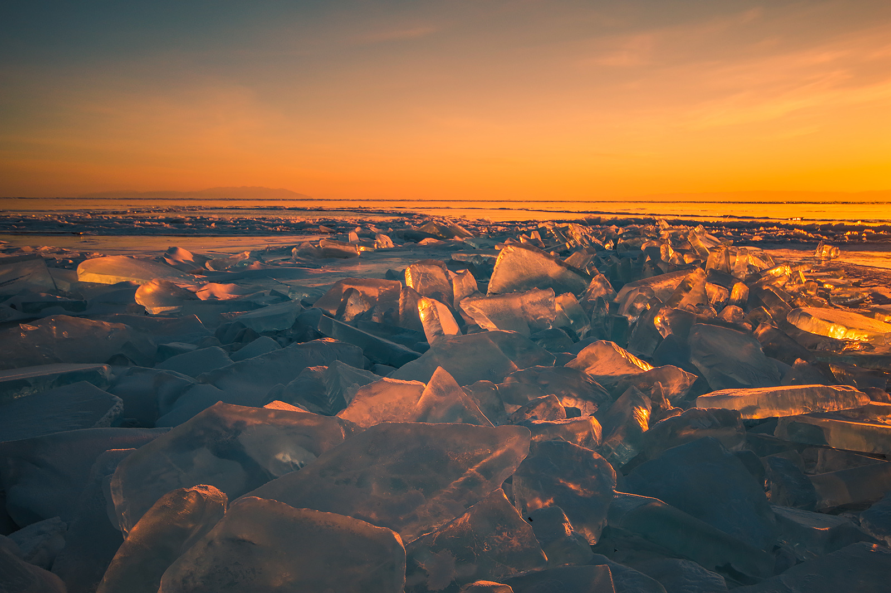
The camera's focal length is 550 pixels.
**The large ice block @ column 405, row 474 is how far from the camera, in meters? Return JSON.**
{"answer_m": 1.495}

